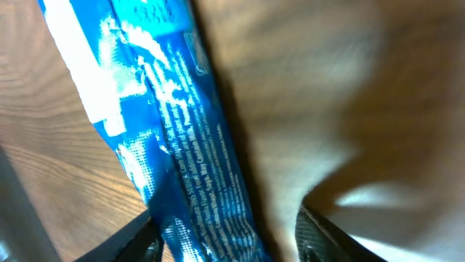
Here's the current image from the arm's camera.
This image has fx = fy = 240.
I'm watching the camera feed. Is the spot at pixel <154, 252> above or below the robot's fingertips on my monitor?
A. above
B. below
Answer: B
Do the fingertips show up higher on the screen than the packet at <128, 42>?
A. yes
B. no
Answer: B
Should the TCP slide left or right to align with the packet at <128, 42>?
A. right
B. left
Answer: B
